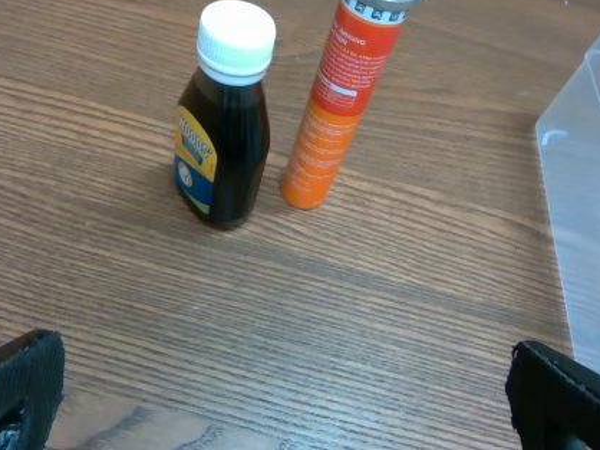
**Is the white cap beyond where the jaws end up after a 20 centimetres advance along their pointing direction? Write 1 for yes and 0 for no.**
0

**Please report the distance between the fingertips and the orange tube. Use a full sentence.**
The distance from the fingertips to the orange tube is 13.6 centimetres.

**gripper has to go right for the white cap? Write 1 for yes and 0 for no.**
0

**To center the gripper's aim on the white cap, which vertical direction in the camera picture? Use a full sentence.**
In the camera picture, the vertical way to aim at the white cap is up.

